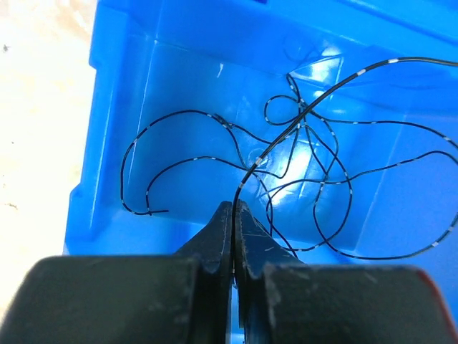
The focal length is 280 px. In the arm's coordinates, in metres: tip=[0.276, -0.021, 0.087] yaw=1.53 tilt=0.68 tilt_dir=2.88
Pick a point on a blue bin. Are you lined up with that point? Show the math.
Blue bin: at (166, 56)
Spot straight below the gripper: (219, 178)
Error right in the image ≈ -0.036 m
Error up in the image ≈ 0.088 m
Image right, in the arm's axes = (cos(yaw), sin(yaw)) = (cos(1.53), sin(1.53)) = (0.041, 0.999)
Image up, in the arm's axes = (-sin(yaw), cos(yaw)) = (-0.999, 0.041)
Move = error right × image right + error up × image up = -0.036 × (0.041, 0.999) + 0.088 × (-0.999, 0.041) = (-0.089, -0.032) m
New position = tip + move = (0.276, -0.021) + (-0.089, -0.032) = (0.187, -0.053) m
Length of the move = √((-0.089)² + (-0.032)²) = 0.095 m
Lined up (within 0.02 m)? 0.095 ≥ 0.02, so no
